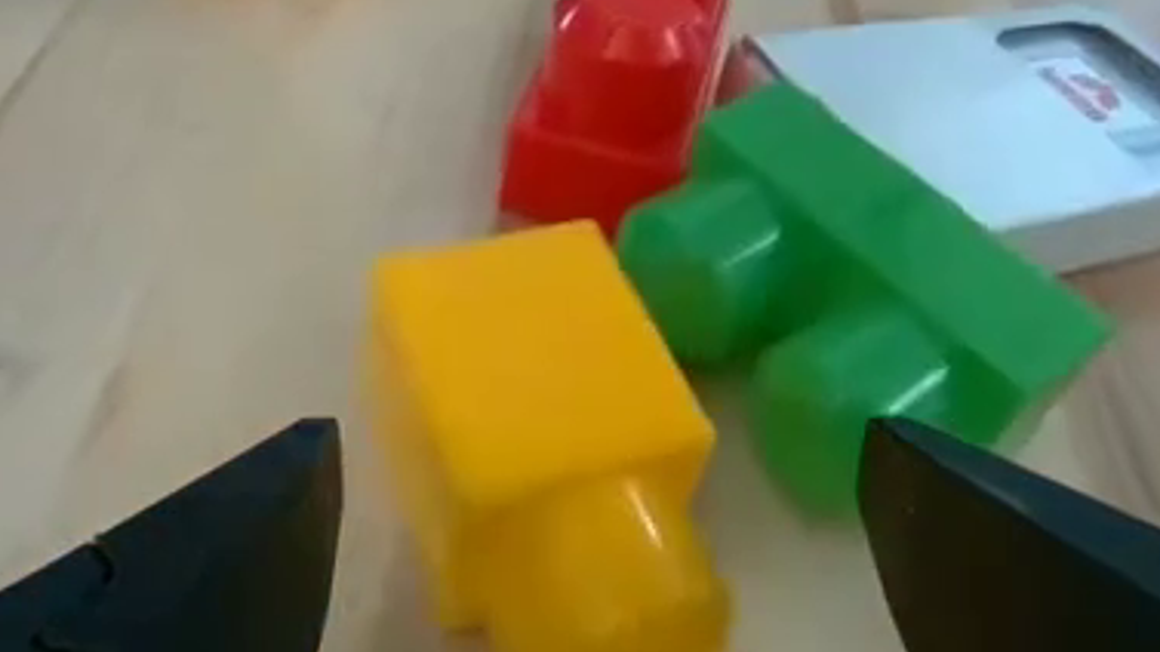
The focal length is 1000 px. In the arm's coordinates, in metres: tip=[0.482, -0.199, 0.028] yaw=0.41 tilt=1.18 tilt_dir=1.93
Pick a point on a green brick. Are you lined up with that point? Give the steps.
Green brick: at (860, 299)
Going straight down, the gripper lands at: (618, 466)
Offset right in the picture ≈ 0.037 m
Offset up in the picture ≈ 0.034 m
Picture right, in the arm's axes = (cos(yaw), sin(yaw)) = (cos(0.41), sin(0.41)) = (0.917, 0.399)
Picture up, in the arm's axes = (-sin(yaw), cos(yaw)) = (-0.399, 0.917)
Move = offset right × picture right + offset up × picture up = 0.037 × (0.917, 0.399) + 0.034 × (-0.399, 0.917) = (0.020, 0.046) m
New position = tip + move = (0.482, -0.199) + (0.020, 0.046) = (0.502, -0.153) m
Length of the move = √(0.020² + 0.046²) = 0.050 m
Lined up (within 0.02 m)? 0.050 ≥ 0.02, so no
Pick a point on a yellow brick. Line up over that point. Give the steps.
Yellow brick: at (536, 469)
Going straight down, the gripper lands at: (618, 466)
Offset right in the picture ≈ -0.009 m
Offset up in the picture ≈ 0.000 m
Picture right, in the arm's axes = (cos(yaw), sin(yaw)) = (cos(0.41), sin(0.41)) = (0.917, 0.399)
Picture up, in the arm's axes = (-sin(yaw), cos(yaw)) = (-0.399, 0.917)
Move = offset right × picture right + offset up × picture up = -0.009 × (0.917, 0.399) + 0.000 × (-0.399, 0.917) = (-0.008, -0.004) m
New position = tip + move = (0.482, -0.199) + (-0.008, -0.004) = (0.474, -0.203) m
Length of the move = √((-0.008)² + (-0.004)²) = 0.009 m
Lined up before the move (within 0.02 m)? 0.009 < 0.02, so yes
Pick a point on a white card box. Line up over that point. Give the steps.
White card box: at (1013, 130)
Going straight down, the gripper lands at: (618, 466)
Offset right in the picture ≈ 0.080 m
Offset up in the picture ≈ 0.086 m
Picture right, in the arm's axes = (cos(yaw), sin(yaw)) = (cos(0.41), sin(0.41)) = (0.917, 0.399)
Picture up, in the arm's axes = (-sin(yaw), cos(yaw)) = (-0.399, 0.917)
Move = offset right × picture right + offset up × picture up = 0.080 × (0.917, 0.399) + 0.086 × (-0.399, 0.917) = (0.039, 0.111) m
New position = tip + move = (0.482, -0.199) + (0.039, 0.111) = (0.521, -0.088) m
Length of the move = √(0.039² + 0.111²) = 0.118 m
Lined up before the move (within 0.02 m)? 0.118 ≥ 0.02, so no
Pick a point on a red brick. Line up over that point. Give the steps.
Red brick: at (610, 53)
Going straight down, the gripper lands at: (618, 466)
Offset right in the picture ≈ 0.002 m
Offset up in the picture ≈ 0.075 m
Picture right, in the arm's axes = (cos(yaw), sin(yaw)) = (cos(0.41), sin(0.41)) = (0.917, 0.399)
Picture up, in the arm's axes = (-sin(yaw), cos(yaw)) = (-0.399, 0.917)
Move = offset right × picture right + offset up × picture up = 0.002 × (0.917, 0.399) + 0.075 × (-0.399, 0.917) = (-0.028, 0.070) m
New position = tip + move = (0.482, -0.199) + (-0.028, 0.070) = (0.454, -0.129) m
Length of the move = √((-0.028)² + 0.070²) = 0.075 m
Lined up before the move (within 0.02 m)? 0.075 ≥ 0.02, so no
